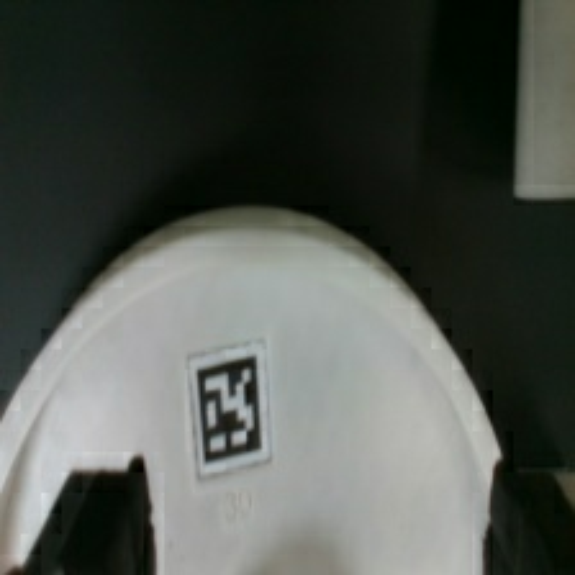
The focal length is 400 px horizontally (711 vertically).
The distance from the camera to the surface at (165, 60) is 4.9 inches.
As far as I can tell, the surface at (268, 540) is 5.9 inches from the camera.
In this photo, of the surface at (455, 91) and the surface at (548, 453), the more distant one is the surface at (548, 453).
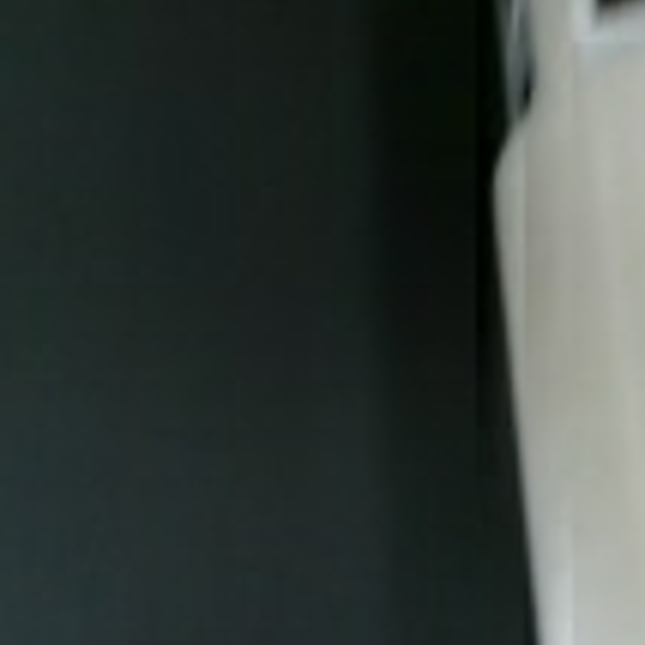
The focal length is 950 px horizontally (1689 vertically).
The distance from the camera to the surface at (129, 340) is 5.7 inches.
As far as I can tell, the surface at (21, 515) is 5.7 inches from the camera.
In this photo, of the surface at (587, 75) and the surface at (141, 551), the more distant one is the surface at (141, 551).
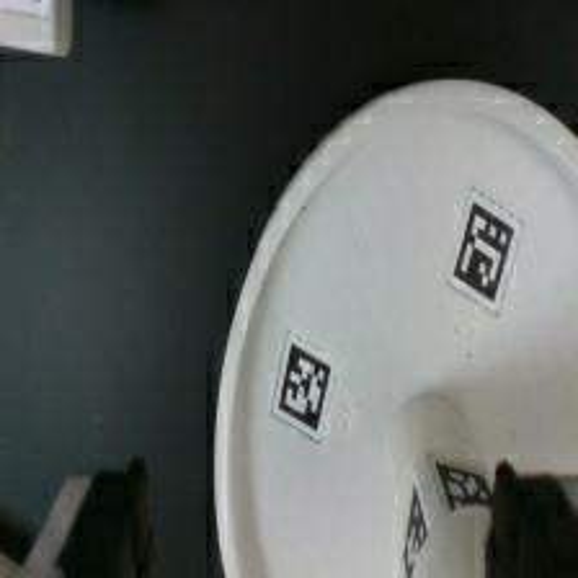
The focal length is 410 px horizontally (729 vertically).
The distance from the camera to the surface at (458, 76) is 7.0 inches.
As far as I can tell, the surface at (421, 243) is 7.1 inches from the camera.
